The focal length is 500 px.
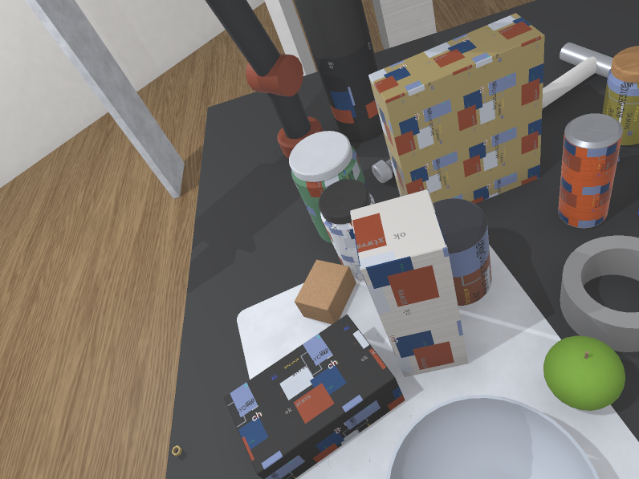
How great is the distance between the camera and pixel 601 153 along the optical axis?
19.98 inches

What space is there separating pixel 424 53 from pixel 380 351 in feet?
1.11

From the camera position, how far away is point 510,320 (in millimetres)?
554

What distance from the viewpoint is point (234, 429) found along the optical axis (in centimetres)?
57.2

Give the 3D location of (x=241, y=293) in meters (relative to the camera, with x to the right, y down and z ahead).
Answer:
(-0.108, 0.074, 0.696)

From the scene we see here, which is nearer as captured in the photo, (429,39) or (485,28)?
(485,28)

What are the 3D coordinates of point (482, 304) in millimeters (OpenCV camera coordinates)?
(187, 74, 575)

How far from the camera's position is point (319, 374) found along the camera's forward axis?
1.692 feet

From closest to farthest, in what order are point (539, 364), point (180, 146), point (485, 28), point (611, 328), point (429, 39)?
point (611, 328), point (539, 364), point (485, 28), point (429, 39), point (180, 146)

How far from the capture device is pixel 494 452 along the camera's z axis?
470 mm

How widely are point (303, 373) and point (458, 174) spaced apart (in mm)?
308

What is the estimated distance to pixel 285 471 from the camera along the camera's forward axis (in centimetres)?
49.5

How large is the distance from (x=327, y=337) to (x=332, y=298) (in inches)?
2.60

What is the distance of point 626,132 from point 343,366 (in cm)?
46.5

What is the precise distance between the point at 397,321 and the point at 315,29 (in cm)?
42.9

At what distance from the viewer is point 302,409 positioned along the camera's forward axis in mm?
497

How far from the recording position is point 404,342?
491mm

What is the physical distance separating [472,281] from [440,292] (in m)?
0.13

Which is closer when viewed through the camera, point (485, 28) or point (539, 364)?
point (539, 364)

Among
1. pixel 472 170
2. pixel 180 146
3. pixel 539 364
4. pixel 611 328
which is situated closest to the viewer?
pixel 611 328

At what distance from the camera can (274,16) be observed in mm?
1735

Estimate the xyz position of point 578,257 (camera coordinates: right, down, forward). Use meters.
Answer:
(0.270, 0.019, 0.525)
